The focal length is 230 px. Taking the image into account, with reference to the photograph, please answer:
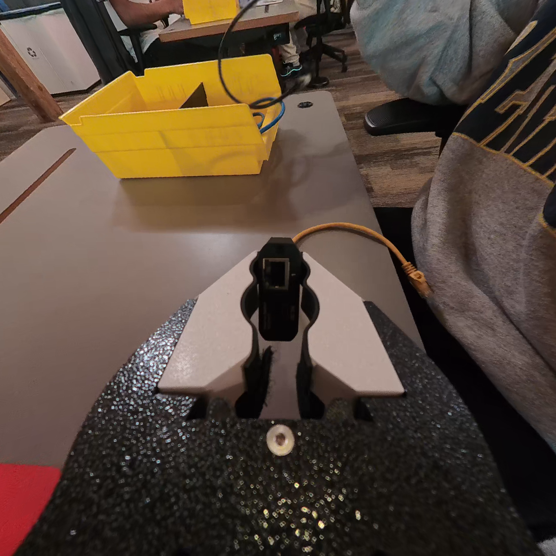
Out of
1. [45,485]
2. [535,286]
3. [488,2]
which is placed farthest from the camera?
[488,2]

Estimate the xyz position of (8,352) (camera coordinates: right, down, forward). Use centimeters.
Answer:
(-27.6, 7.6, 23.9)

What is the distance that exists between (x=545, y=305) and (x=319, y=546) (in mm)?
252

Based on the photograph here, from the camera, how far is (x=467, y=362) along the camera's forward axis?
0.230 meters

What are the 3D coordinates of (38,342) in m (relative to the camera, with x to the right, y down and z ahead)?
(-0.248, 0.067, 0.242)

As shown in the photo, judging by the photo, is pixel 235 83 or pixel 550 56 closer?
pixel 550 56

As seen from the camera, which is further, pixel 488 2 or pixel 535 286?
pixel 488 2

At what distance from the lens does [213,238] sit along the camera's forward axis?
0.998ft

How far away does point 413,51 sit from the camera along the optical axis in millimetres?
336

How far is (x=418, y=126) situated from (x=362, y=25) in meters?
0.158

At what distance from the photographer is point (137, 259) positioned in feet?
0.976

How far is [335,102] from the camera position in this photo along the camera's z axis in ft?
7.018

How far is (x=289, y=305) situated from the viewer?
117 mm

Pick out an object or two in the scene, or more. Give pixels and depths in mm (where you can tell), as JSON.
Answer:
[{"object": "black switch", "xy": [279, 296], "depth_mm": 116}, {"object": "counter", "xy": [120, 270], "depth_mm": 290}, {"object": "yellow cord", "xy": [417, 279]}]

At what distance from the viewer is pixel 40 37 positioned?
2808 millimetres

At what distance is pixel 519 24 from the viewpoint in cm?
28.7

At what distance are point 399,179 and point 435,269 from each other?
54.23 inches

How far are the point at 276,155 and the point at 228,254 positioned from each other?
9.09 inches
